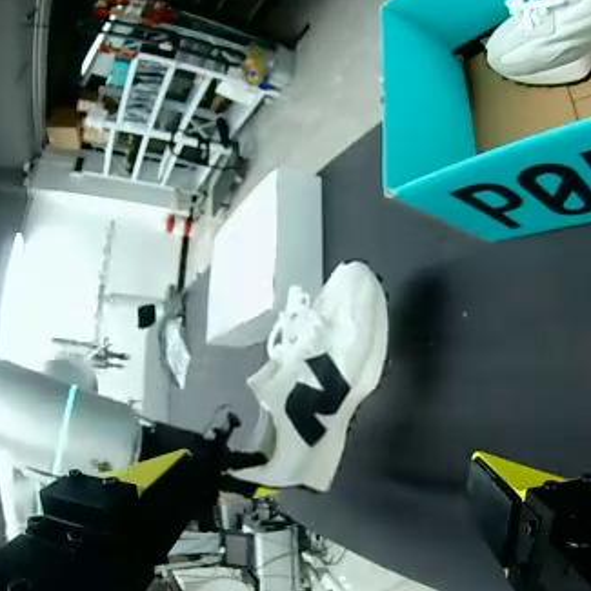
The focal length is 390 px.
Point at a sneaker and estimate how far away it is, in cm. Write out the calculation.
Location: (328, 340)
Endpoints: (268, 355), (363, 400)
Span in the image = √((363 − 268)² + (400 − 355)²) = 105 px
Real span ≈ 12.1 cm
Distance from the camera = focal length × real span ÷ span in the image = 390 × 12.1 ÷ 105 = 44.9 cm
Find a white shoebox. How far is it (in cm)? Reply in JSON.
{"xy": [268, 248], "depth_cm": 66.2}
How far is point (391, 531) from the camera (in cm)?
47.9
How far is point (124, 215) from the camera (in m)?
4.471
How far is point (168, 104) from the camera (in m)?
3.595
